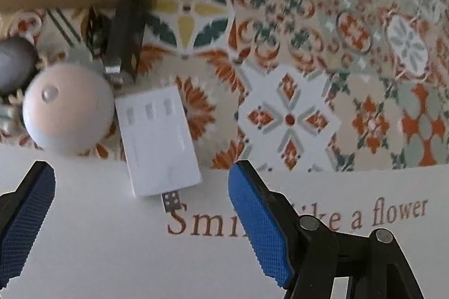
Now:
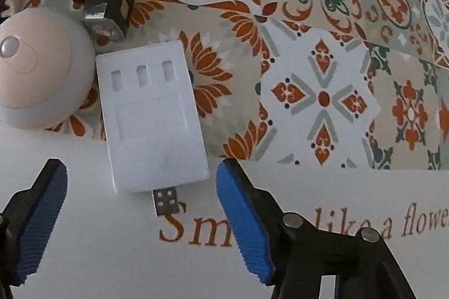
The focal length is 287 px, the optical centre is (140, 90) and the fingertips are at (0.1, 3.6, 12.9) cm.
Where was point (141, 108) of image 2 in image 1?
[149, 136]
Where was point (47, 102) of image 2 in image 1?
[80, 135]
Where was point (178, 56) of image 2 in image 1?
[175, 96]
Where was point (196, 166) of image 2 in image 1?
[192, 175]
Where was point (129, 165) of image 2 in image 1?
[143, 177]
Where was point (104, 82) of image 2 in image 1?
[122, 118]
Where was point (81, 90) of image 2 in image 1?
[105, 124]
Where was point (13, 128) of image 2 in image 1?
[50, 155]
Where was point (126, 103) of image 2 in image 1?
[139, 132]
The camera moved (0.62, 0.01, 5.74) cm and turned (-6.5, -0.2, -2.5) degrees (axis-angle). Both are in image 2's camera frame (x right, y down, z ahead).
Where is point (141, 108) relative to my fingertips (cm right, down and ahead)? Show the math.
Same point in image 1: (149, 136)
Lens distortion: small
With the camera's turn undone = (149, 136) rotated by (6.5, 0.2, 2.5) degrees = (149, 103)
Disparity in x = 149 - 141 = 8 px, too small to triangulate
Estimated depth ~ 14.5 cm
Right of the camera = (x - centre x) * depth / focal length = (141 - 140) * 14.5 / 287 = 0.1 cm
Down from the camera = (y - centre y) * depth / focal length = (108 - 90) * 14.5 / 287 = 0.9 cm
From the fingertips = (right, down, depth) - fingertips = (0.1, 0.9, 14.5) - (0.1, 3.6, 12.9) = (0.0, -2.7, 1.6) cm
Would the fingertips close on that exact spot? no
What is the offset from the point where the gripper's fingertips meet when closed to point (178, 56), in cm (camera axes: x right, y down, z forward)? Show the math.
Same point in image 1: (175, 96)
Lens distortion: small
With the camera's turn undone = (175, 96) rotated by (6.5, 0.2, 2.5) degrees = (177, 65)
Disparity in y = 65 - 56 = 9 px, too small to triangulate
Estimated depth ~ 15.1 cm
Right of the camera = (x - centre x) * depth / focal length = (178 - 140) * 15.1 / 287 = 2.0 cm
Down from the camera = (y - centre y) * depth / focal length = (56 - 90) * 15.1 / 287 = -1.8 cm
From the fingertips = (right, down, depth) - fingertips = (2.0, -1.8, 15.1) - (0.1, 3.6, 12.9) = (1.9, -5.4, 2.2) cm
Would the fingertips close on that exact spot? no
